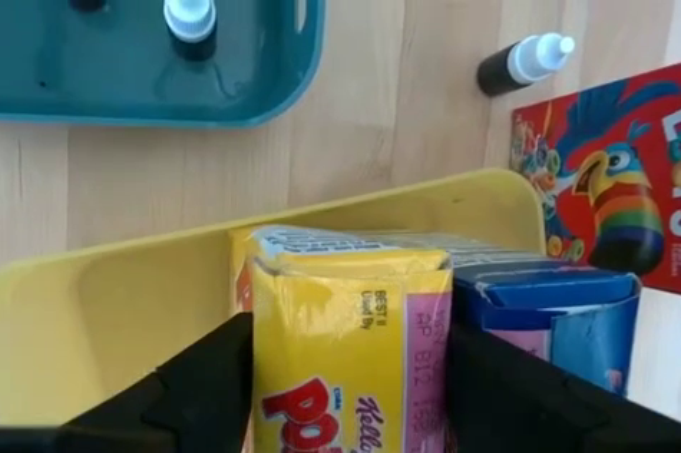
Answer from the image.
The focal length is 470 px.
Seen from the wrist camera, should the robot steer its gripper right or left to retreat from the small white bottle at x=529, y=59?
left
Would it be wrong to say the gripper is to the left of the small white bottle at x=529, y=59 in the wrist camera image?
no
